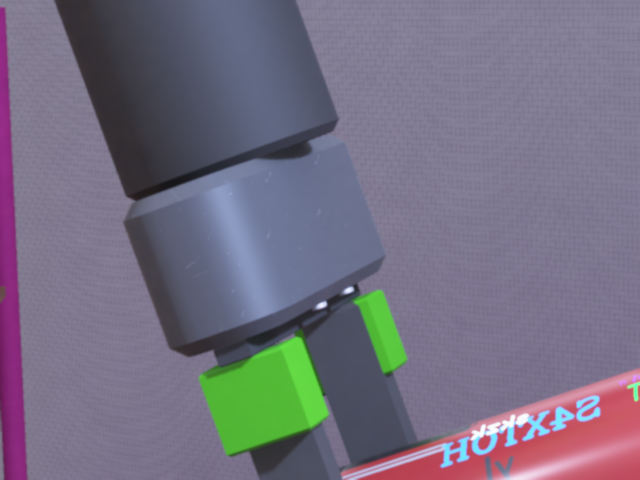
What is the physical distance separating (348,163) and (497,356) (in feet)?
12.390

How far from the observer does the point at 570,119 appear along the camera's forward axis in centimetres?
456.6

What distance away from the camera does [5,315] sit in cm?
242.3

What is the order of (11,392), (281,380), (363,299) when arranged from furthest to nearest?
(11,392) → (363,299) → (281,380)

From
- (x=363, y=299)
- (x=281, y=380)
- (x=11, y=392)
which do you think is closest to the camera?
(x=281, y=380)

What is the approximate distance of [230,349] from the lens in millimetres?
859

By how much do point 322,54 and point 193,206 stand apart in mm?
4097

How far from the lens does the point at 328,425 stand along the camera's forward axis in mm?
5020

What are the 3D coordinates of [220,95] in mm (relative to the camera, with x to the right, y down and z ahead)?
(-31, -44, 884)

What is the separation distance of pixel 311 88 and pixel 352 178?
0.071 meters

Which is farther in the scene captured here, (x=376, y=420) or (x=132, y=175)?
(x=376, y=420)

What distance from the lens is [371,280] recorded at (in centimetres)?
491.0

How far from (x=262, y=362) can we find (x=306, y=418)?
2.1 centimetres

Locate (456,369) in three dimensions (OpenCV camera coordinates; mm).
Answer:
(227, 216, 4794)

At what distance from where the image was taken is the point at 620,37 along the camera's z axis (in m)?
4.478

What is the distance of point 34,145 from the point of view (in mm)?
5496

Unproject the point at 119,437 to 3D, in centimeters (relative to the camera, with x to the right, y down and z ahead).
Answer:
(-37.7, 37.1, 541.4)

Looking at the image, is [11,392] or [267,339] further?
[11,392]

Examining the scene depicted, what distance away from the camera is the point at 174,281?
2.799ft

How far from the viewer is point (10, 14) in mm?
5505

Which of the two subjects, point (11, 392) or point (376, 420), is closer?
point (376, 420)

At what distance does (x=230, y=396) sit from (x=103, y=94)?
0.354 ft

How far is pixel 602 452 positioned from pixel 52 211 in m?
4.651
